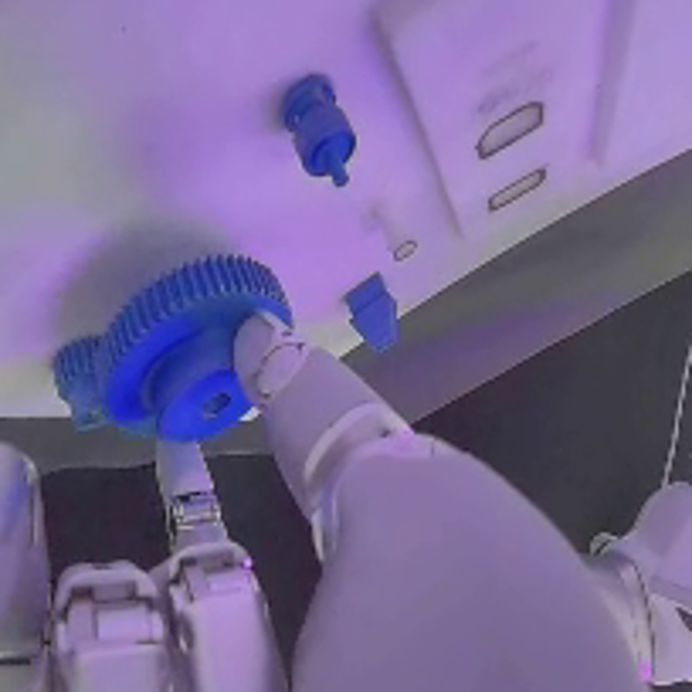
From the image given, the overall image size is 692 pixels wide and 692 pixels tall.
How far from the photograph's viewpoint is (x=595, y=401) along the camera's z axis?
1.960ft

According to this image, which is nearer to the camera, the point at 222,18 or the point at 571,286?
the point at 222,18

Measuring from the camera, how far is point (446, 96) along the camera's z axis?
0.12 meters

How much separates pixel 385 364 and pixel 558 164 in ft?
0.66

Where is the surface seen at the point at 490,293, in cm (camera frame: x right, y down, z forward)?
(9.8, -3.2, 31.2)

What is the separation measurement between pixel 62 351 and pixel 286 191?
8.4cm

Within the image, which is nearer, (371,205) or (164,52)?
(164,52)

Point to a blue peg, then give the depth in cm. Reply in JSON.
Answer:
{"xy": [320, 123], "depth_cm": 10.6}

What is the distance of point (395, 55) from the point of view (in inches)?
4.13

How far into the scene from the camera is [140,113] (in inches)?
3.60

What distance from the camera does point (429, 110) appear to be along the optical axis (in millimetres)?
123

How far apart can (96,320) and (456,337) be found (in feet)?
0.95

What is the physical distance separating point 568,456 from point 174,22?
65.4 cm

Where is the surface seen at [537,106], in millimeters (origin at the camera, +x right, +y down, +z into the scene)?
(60, -63, 138)

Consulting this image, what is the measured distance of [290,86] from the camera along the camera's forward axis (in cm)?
10.6

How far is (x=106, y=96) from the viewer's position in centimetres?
8.4

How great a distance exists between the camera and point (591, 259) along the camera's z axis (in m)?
0.33

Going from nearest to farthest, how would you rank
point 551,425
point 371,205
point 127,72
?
point 127,72
point 371,205
point 551,425

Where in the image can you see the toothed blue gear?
(188, 351)
